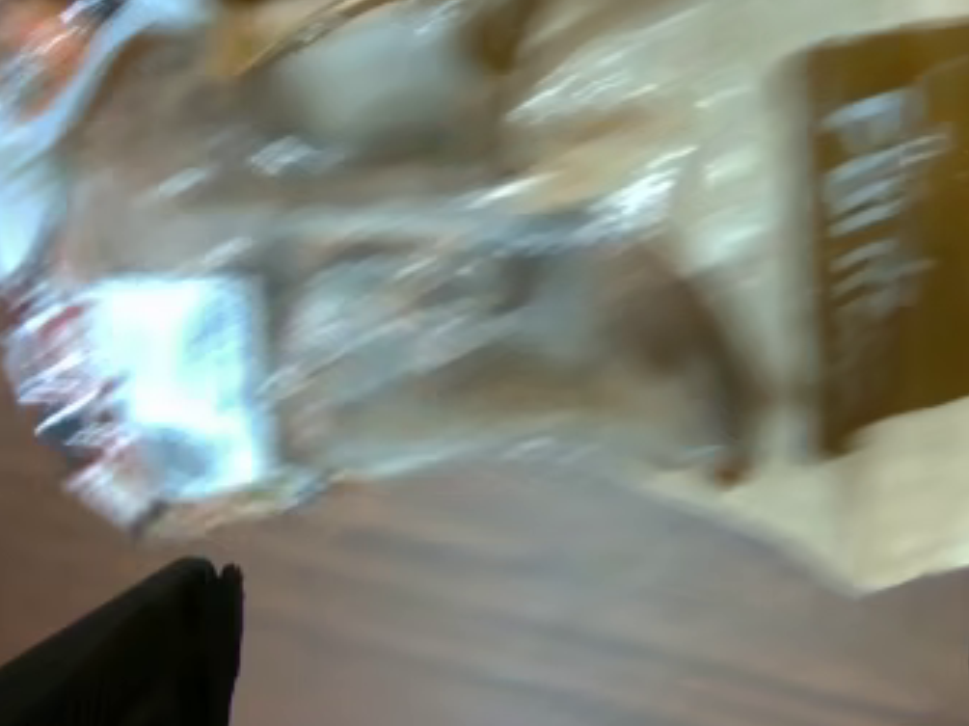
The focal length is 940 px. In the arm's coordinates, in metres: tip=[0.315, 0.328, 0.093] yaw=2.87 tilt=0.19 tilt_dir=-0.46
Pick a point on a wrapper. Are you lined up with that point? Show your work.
Wrapper: pixel (617, 195)
Where the gripper would land: (695, 303)
Error right in the picture ≈ -0.014 m
Error up in the picture ≈ 0.019 m
Picture right, in the arm's axes = (cos(yaw), sin(yaw)) = (cos(2.87), sin(2.87)) = (-0.963, 0.268)
Picture up, in the arm's axes = (-sin(yaw), cos(yaw)) = (-0.268, -0.963)
Move = error right · picture right + error up · picture up = -0.014 · (-0.963, 0.268) + 0.019 · (-0.268, -0.963) = (0.008, -0.022) m
Target = tip + move = (0.315, 0.328) + (0.008, -0.022) = (0.323, 0.306) m
Distance to move = √(0.008² + (-0.022)²) = 0.023 m
Lined up (within 0.02 m)? 0.023 ≥ 0.02, so no
